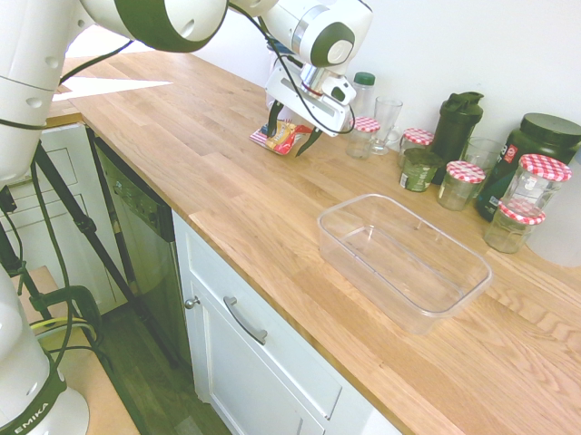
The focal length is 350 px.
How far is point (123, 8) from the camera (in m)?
0.28
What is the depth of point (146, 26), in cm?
28.2
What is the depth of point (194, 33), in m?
0.30
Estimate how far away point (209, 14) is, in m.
0.29
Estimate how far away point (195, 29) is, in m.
0.30
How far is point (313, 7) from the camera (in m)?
0.60
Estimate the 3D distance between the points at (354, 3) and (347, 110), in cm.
20.1
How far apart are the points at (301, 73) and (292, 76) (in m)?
0.03
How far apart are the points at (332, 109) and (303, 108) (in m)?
0.07
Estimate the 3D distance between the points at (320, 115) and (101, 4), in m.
0.54
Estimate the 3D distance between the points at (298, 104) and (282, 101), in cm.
3.8
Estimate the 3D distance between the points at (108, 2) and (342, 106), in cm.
53.5
